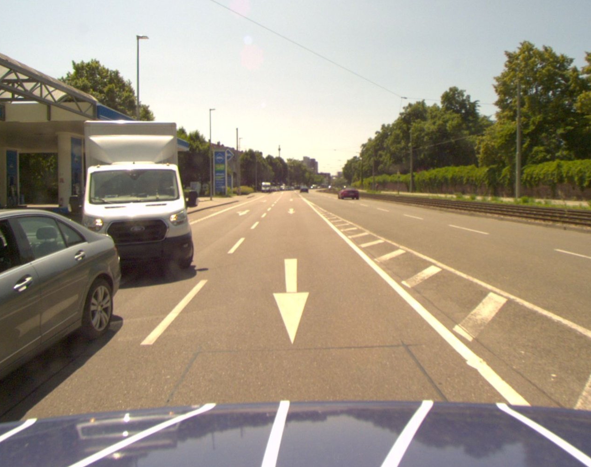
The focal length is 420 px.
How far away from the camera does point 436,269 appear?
8.27 m

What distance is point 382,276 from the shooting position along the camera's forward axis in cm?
780

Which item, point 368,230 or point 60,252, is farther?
point 368,230

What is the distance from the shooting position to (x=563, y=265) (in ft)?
28.3

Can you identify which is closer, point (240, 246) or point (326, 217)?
point (240, 246)

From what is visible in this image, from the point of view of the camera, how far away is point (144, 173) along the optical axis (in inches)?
339

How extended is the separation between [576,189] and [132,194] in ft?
110

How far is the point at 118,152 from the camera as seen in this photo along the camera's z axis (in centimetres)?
936

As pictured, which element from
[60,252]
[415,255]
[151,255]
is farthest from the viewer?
[415,255]

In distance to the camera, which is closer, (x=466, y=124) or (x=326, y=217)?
(x=326, y=217)

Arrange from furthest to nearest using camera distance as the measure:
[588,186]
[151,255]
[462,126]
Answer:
1. [462,126]
2. [588,186]
3. [151,255]

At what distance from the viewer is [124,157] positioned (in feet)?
30.7

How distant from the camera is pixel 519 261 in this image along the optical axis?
9.00 meters

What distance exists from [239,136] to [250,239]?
56.4m

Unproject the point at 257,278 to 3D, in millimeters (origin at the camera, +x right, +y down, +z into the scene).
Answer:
(-716, 796, 7891)

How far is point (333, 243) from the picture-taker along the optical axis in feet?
39.2

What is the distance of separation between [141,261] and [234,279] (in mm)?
1667

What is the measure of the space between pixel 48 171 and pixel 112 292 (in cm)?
5527

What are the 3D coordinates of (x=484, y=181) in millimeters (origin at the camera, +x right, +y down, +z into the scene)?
(20041, -5670, 45124)

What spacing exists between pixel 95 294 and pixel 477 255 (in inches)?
317

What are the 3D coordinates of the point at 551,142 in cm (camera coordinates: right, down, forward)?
(2257, -818, 3729)

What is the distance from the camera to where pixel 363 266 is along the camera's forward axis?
343 inches

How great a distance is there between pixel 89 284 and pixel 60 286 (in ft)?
1.73
